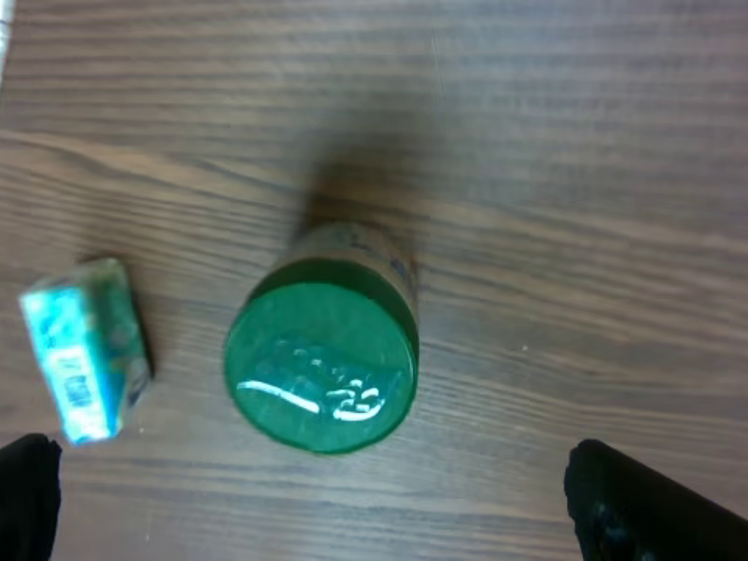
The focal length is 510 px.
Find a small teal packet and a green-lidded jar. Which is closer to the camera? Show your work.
Small teal packet: at (78, 312), depth ≈ 21.7 cm
Green-lidded jar: at (321, 342), depth ≈ 16.0 cm
Comparison: 16.0 < 21.7
Closer: green-lidded jar
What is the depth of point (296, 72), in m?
0.216
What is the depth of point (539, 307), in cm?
23.5
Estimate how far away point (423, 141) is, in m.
0.218
